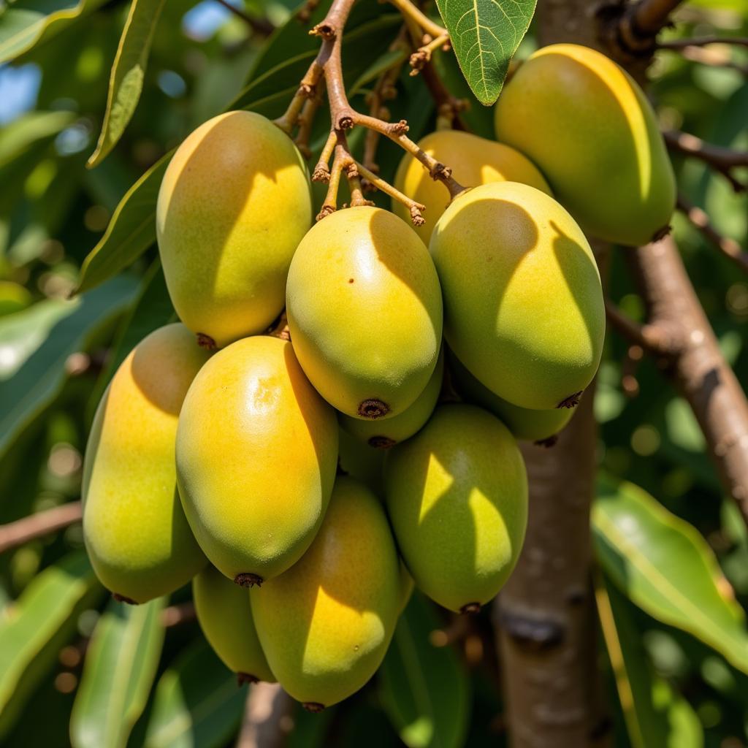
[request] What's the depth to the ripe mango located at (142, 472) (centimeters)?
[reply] Somewhere near 57.2 centimetres.
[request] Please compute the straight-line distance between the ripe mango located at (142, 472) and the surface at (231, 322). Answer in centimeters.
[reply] Roughly 7.1 centimetres.
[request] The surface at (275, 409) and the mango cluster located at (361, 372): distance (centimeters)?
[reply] 3.7 centimetres
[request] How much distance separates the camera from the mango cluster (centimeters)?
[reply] The depth is 52.2 centimetres.
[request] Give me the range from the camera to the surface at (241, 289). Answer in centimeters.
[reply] Estimated at 56.4 centimetres.
